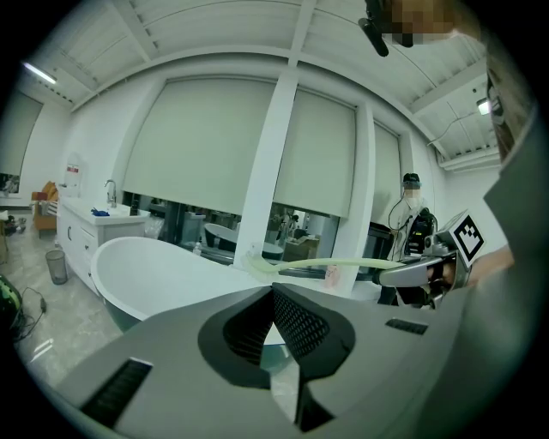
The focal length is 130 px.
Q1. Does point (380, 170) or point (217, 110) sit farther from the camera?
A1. The farther one is point (380, 170).

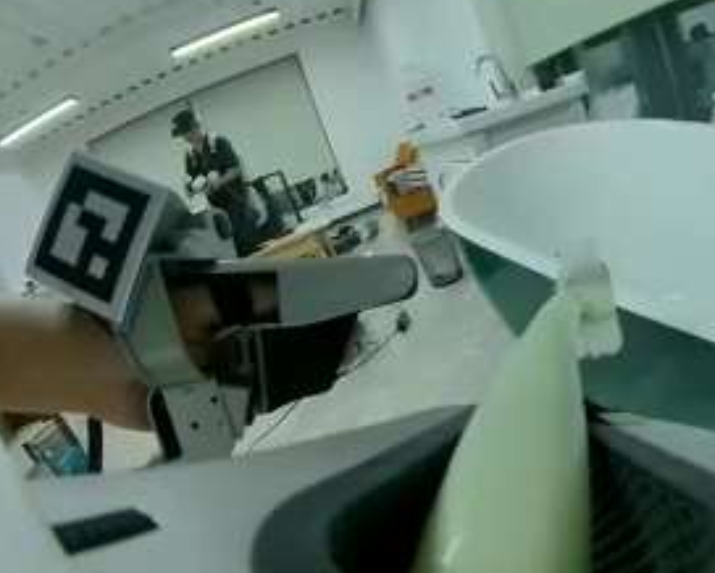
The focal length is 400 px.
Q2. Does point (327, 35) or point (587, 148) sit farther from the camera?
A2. The farther one is point (327, 35).

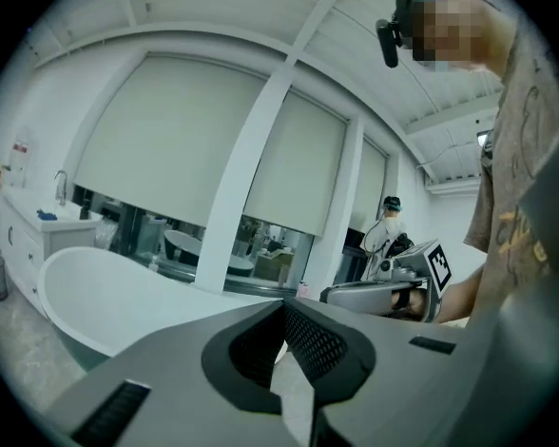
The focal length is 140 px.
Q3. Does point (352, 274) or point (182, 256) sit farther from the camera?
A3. The farther one is point (352, 274).

